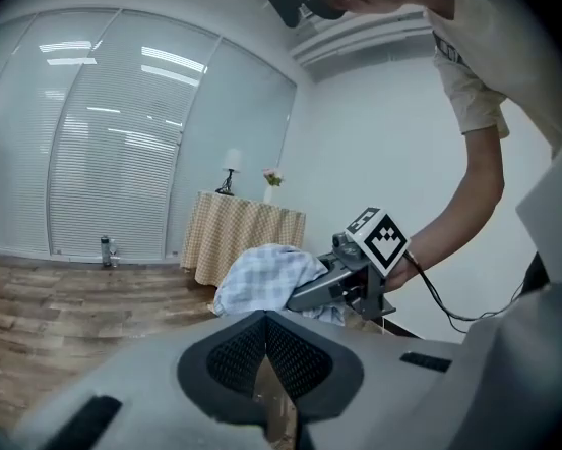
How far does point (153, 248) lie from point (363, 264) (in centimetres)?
152.0

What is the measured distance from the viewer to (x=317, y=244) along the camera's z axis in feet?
5.282

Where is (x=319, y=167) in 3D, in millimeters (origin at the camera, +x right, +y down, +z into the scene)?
(434, -640, 1666)

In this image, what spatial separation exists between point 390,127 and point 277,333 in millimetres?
1746

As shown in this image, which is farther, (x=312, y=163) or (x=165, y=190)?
(x=312, y=163)

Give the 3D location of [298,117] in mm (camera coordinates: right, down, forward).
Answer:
(244, -1381, 1787)

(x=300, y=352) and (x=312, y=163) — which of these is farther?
(x=312, y=163)

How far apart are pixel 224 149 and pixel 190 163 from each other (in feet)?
1.134

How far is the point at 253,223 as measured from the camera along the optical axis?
766 millimetres

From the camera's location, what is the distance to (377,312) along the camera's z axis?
20.4cm

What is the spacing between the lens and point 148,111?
0.810m

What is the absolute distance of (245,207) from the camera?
753mm

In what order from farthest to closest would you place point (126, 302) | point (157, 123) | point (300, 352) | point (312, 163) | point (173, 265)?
point (312, 163), point (173, 265), point (157, 123), point (126, 302), point (300, 352)

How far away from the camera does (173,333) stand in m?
0.060

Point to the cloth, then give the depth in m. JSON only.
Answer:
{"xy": [262, 273], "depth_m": 0.180}

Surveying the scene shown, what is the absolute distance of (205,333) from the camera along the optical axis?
0.065 meters

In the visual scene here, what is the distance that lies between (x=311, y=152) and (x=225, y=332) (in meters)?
1.960

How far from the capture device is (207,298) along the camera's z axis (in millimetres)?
915
